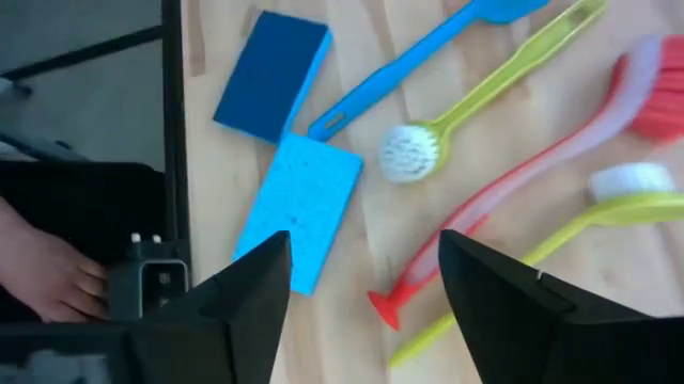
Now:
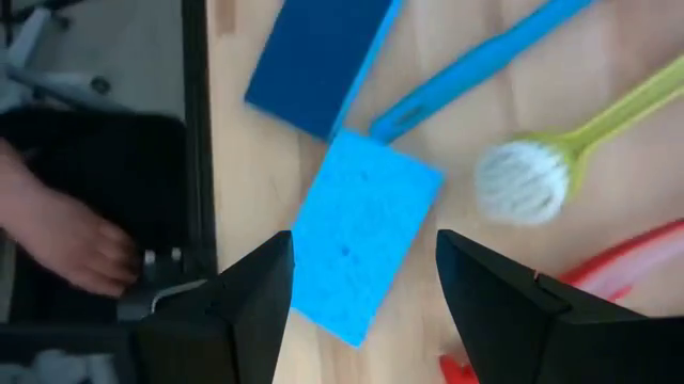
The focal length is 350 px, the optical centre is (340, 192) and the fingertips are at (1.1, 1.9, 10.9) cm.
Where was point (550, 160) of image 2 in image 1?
[424, 135]
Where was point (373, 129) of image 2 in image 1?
[310, 131]
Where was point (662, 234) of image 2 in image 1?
[501, 178]
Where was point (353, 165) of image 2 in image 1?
[297, 158]
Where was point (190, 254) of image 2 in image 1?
[168, 242]
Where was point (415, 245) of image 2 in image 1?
[346, 211]
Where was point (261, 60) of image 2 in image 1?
[226, 90]
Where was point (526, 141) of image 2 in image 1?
[407, 125]
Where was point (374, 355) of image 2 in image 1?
[320, 297]
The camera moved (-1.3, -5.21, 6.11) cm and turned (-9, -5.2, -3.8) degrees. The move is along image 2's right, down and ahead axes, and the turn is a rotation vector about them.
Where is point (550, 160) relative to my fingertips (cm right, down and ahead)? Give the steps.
Match in image 1: (424, 135)
Lens distortion: small
Without the rotation = (424, 135) rotated by (9, 5.2, 3.8) degrees = (468, 81)
Disparity in x = 468 - 550 = -82 px
Pixels from centre = 468 - 340 = 128 px
Depth = (focal length * move right - pixels from centre * move ahead) / disparity = (350 * (-1.3) - 128 * 6.11) / (-82) = (-455 - 782.08) / (-82) = -1237.08 / (-82) = 15.1 cm
Right of the camera = (x - centre x) * depth / focal length = (550 - 340) * 15.1 / 350 = 9.1 cm
Down from the camera = (y - centre y) * depth / focal length = (160 - 192) * 15.1 / 350 = -1.4 cm
From the fingertips = (right, down, depth) - fingertips = (9.1, -1.4, 15.1) - (1.1, 1.9, 10.9) = (8.0, -3.3, 4.2) cm
If I closed now, would that point be between the fingertips? no
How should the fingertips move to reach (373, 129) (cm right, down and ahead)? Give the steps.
Match in image 1: (310, 131)
Lens distortion: small
Without the rotation = (310, 131) rotated by (9, 5.2, 3.8) degrees = (347, 72)
Disparity in y = 72 - 129 = -57 px
Pixels from centre = 72 - 192 = -120 px
Depth = (focal length * move down - pixels from centre * move ahead) / disparity = (350 * (-5.21) - (-120) * 6.11) / (-57) = (-1823.5 - (-733.2)) / (-57) = -1090.3 / (-57) = 19.1 cm
Right of the camera = (x - centre x) * depth / focal length = (373 - 340) * 19.1 / 350 = 1.8 cm
Down from the camera = (y - centre y) * depth / focal length = (129 - 192) * 19.1 / 350 = -3.4 cm
From the fingertips = (right, down, depth) - fingertips = (1.8, -3.4, 19.1) - (1.1, 1.9, 10.9) = (0.7, -5.3, 8.2) cm
If I closed now, would that point be between the fingertips? no
